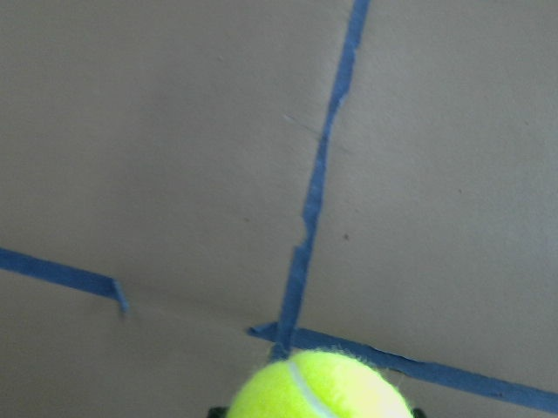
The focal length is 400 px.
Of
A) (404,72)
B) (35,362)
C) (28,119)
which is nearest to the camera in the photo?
(35,362)

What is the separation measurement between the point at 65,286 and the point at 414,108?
0.222 metres

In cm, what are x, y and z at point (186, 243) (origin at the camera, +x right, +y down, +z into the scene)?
(-5.0, 1.9, 21.7)

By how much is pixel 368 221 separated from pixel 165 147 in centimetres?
12.3

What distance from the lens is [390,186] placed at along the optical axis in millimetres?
233

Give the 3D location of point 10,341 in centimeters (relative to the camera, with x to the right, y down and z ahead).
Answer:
(-13.3, 6.6, 19.8)

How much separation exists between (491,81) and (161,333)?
248 mm

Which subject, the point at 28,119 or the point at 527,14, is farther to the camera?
the point at 527,14

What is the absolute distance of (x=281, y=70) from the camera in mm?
249

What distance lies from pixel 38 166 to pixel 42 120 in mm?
28

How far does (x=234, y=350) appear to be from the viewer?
204 mm

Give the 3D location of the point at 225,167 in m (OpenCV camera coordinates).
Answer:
(-0.031, -0.023, 0.230)

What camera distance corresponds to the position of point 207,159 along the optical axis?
23.0cm

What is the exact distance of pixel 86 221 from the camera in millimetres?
216

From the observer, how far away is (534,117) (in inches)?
9.91

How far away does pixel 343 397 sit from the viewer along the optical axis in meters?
0.136

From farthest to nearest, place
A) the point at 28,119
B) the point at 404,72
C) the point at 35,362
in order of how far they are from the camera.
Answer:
the point at 404,72 → the point at 28,119 → the point at 35,362

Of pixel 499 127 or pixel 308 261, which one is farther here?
pixel 499 127

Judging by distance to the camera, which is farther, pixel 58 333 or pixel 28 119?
pixel 28 119

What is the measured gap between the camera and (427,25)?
26.5cm

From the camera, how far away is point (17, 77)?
23.6 centimetres

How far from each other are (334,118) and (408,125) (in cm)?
4.5

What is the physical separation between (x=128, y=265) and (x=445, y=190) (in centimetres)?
18.2
